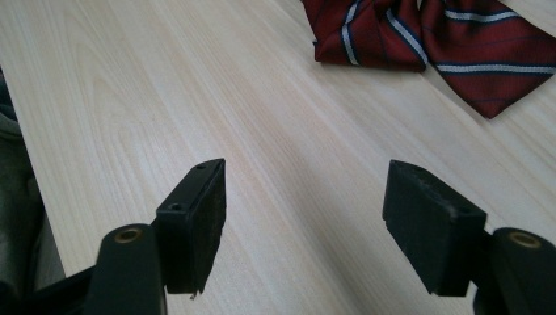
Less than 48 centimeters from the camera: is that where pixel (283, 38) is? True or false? True.
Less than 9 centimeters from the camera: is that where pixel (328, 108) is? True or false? False.
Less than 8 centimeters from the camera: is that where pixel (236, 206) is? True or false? False.
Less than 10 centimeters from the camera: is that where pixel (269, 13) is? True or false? False.
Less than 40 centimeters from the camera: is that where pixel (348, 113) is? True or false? True.
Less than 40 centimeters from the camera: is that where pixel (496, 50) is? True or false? True.
